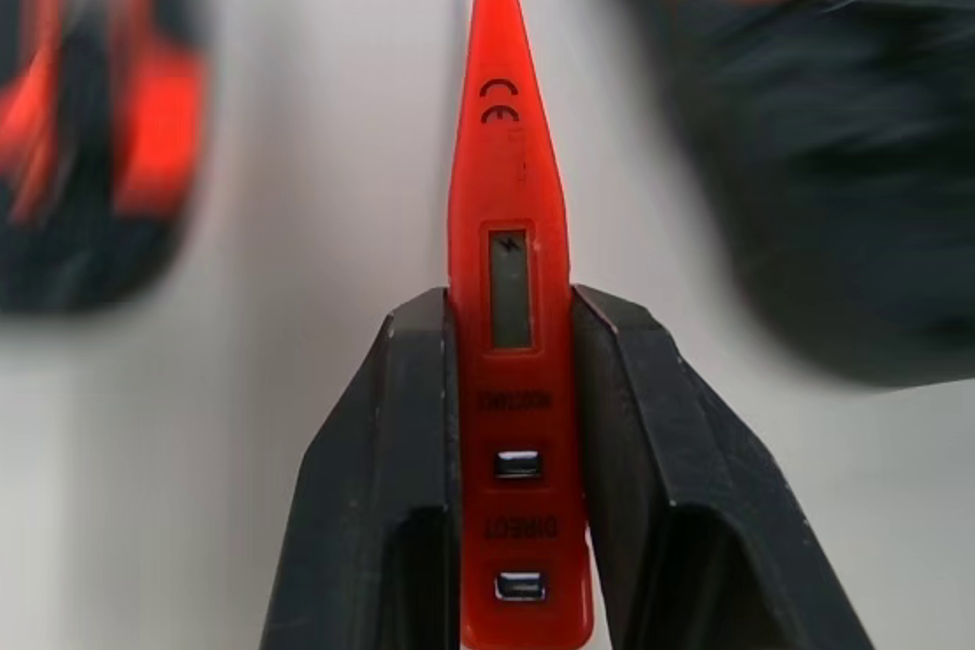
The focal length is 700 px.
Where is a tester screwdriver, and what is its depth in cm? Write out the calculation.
Position in the image: (508, 294)
Edge pixels: (451, 271), (568, 266)
Size in pixels = sqrt((568 - 451)^2 + (271 - 266)^2) = 117 px
Actual size: about 1.5 cm
Distance from the camera = focal length * actual size / size in pixels = 700 * 1.5 / 117 = 9.0 cm
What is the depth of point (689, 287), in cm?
13.0
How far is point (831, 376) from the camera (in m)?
0.125
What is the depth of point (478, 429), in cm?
8.4
